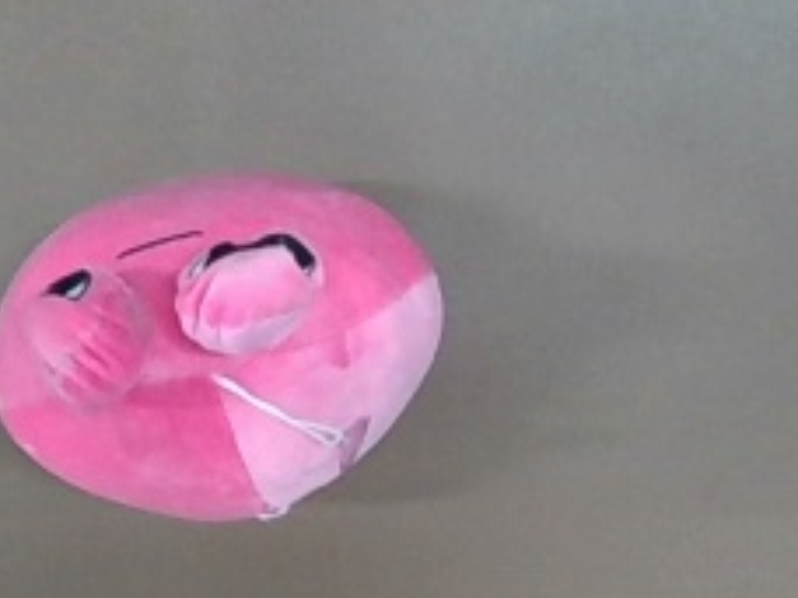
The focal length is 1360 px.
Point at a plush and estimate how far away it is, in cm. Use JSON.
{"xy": [211, 340], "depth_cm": 46.5}
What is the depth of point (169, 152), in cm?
64.0
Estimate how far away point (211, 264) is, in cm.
47.0
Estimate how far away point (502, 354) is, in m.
0.65
